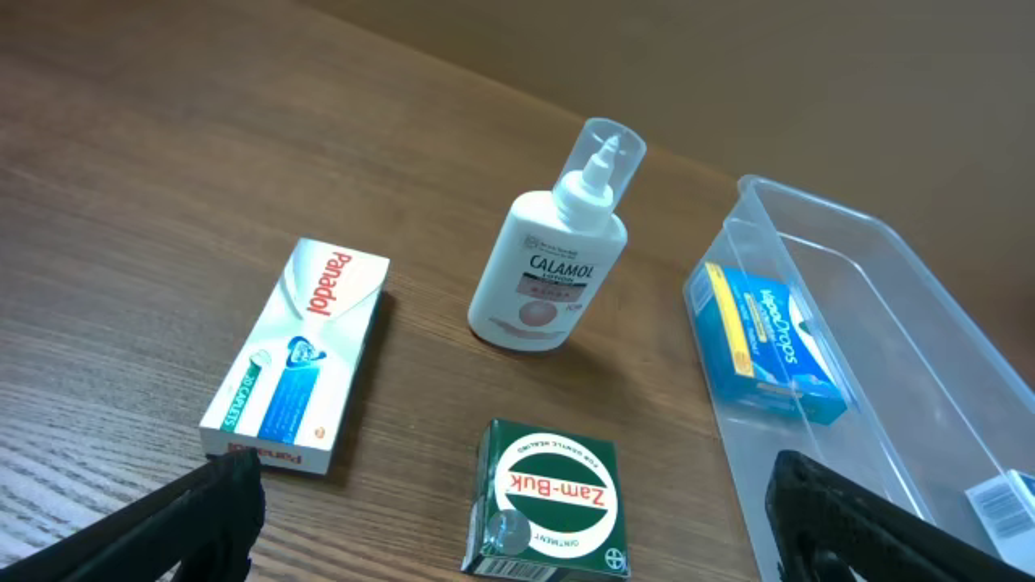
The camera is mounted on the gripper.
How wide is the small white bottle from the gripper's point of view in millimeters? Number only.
60

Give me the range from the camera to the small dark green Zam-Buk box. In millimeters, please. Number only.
219

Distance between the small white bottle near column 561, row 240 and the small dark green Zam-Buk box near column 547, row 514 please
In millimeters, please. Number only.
123

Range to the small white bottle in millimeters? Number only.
251

